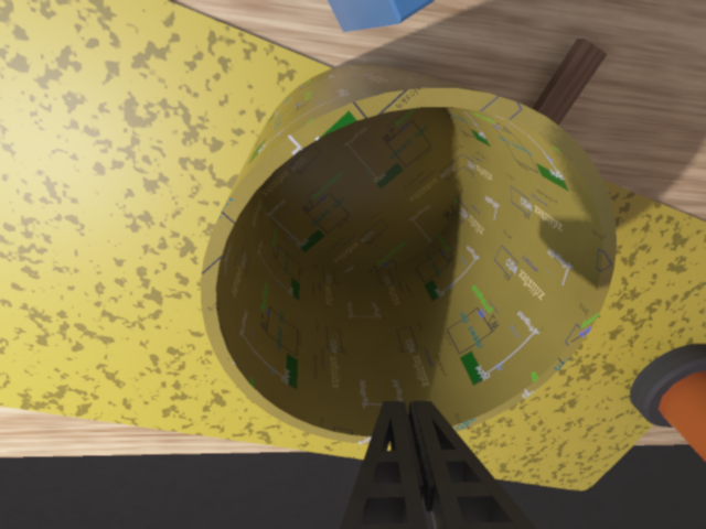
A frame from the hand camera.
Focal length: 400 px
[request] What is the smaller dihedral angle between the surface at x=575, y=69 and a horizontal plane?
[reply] 0 deg.
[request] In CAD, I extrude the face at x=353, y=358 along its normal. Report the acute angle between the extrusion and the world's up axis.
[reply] 90 deg.
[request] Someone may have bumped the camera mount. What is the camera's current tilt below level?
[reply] 60 deg.
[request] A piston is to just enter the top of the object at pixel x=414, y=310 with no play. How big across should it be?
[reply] 0.128 m.
